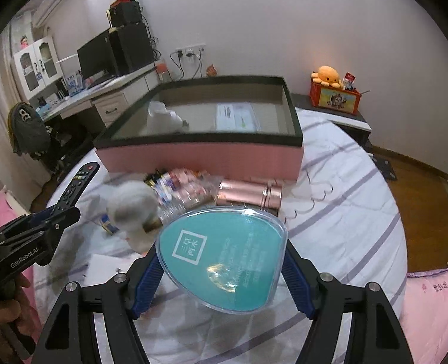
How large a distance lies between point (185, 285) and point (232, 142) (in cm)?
14.2

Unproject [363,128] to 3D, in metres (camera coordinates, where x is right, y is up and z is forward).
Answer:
(0.841, 0.341, 0.832)

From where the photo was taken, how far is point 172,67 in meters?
1.199

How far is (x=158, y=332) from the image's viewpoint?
0.104 metres

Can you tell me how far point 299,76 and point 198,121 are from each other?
115.3cm

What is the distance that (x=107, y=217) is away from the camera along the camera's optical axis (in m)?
0.173

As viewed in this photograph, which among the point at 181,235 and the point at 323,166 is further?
the point at 323,166

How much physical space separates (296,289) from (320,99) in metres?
1.201

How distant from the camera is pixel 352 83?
92.2 centimetres

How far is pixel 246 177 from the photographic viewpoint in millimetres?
215

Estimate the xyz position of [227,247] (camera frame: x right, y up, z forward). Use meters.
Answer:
(0.002, -0.032, 0.087)

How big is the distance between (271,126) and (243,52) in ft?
3.668

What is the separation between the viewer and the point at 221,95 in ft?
1.203

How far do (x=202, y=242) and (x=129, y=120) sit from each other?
0.975 ft

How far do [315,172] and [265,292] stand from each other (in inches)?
6.92

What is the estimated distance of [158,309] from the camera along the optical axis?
0.119m

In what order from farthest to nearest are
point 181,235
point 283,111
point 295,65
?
point 295,65
point 283,111
point 181,235

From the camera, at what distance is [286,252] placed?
9.3 cm

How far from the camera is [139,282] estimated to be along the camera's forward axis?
68mm

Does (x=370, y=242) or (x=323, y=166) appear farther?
(x=323, y=166)

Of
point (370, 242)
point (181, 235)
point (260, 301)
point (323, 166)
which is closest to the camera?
point (260, 301)

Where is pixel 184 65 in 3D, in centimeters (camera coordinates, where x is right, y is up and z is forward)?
(-29.6, 90.1, 117.7)

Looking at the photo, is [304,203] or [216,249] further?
[304,203]
